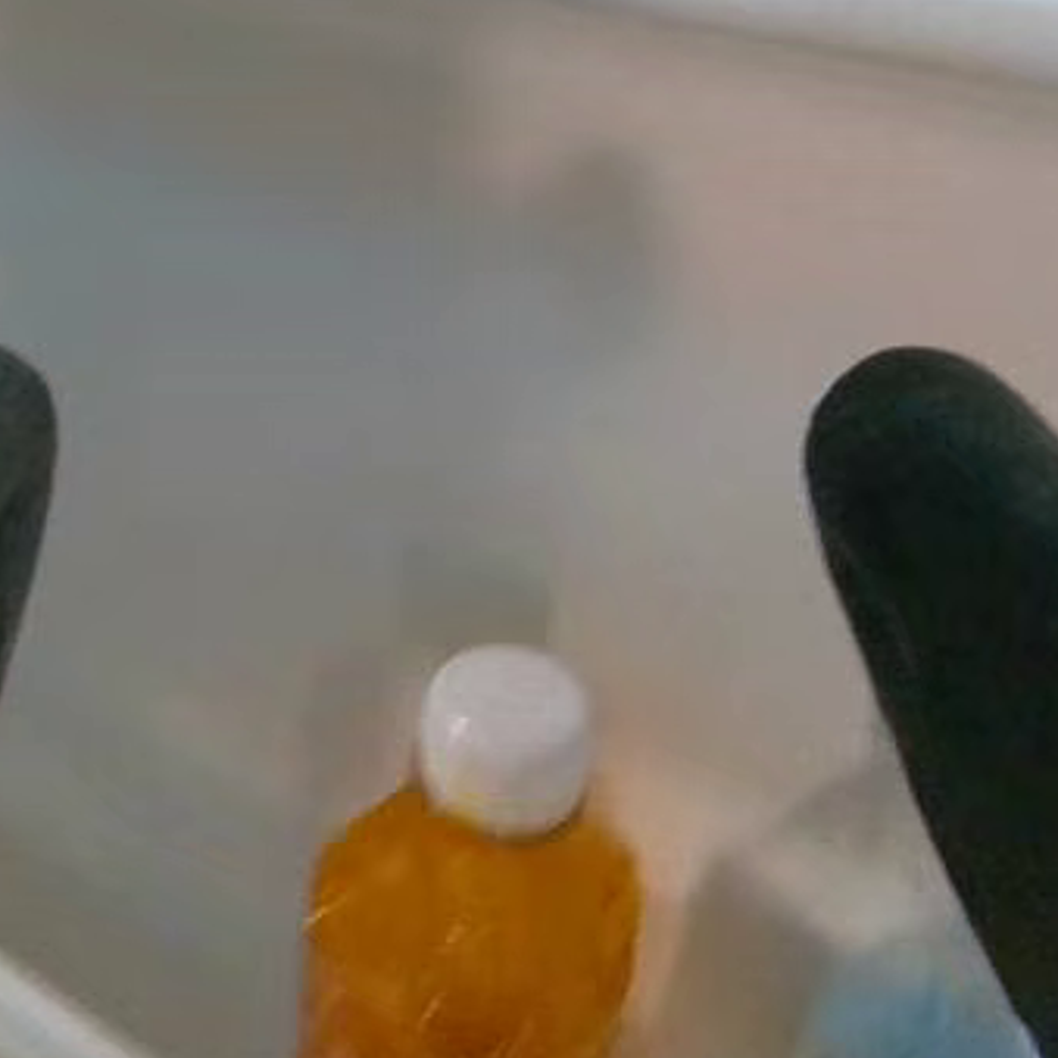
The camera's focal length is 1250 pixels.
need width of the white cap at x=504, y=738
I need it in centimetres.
Roughly 2.9 centimetres.
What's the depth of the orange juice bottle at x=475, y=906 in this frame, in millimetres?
Roughly 213 millimetres.
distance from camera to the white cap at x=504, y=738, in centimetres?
Roughly 21.3 centimetres.
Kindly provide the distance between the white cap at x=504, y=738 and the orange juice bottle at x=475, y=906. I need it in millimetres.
Roughly 29 millimetres.
